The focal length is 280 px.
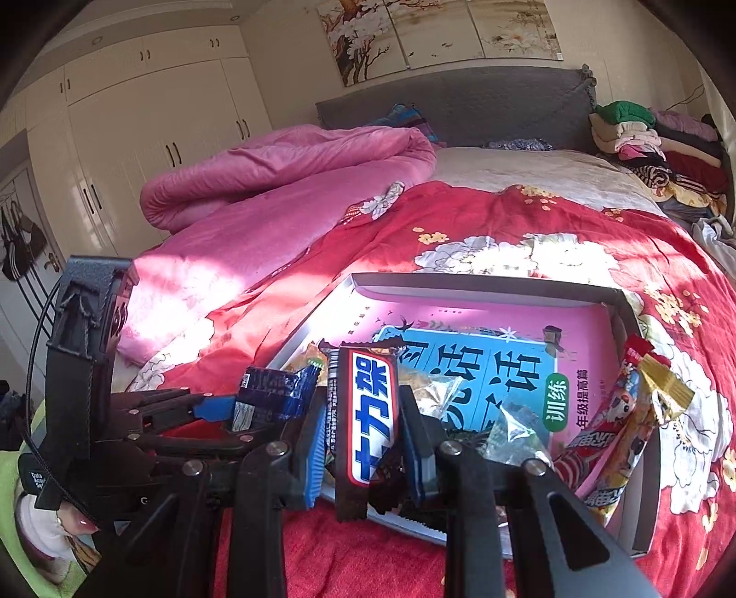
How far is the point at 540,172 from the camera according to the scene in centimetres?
71.2

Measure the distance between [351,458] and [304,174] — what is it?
782 millimetres

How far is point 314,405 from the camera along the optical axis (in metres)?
0.105

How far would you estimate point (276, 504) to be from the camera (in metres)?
0.059

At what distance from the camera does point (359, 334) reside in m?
0.286

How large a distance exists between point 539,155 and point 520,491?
1.482 meters

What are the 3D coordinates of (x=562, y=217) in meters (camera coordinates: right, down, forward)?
(0.350, -0.186, 0.386)

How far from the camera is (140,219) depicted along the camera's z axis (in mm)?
1511

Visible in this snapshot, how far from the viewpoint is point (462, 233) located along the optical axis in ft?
1.374

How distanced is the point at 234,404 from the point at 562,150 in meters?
1.968

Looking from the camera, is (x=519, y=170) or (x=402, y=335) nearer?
(x=402, y=335)

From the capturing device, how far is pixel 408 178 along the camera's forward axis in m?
0.715

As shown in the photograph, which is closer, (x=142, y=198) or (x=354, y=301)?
(x=354, y=301)

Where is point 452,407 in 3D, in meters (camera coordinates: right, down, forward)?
(0.063, 0.062, 0.190)

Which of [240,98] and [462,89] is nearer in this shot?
[462,89]

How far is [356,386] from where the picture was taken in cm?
11.2

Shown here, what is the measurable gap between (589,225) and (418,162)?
1.949 feet

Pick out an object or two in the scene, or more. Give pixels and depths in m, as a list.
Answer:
- grey headboard (460, 101): 1.384 m
- pink quilt (275, 183): 0.691 m
- brown chocolate bar (370, 414): 0.105 m
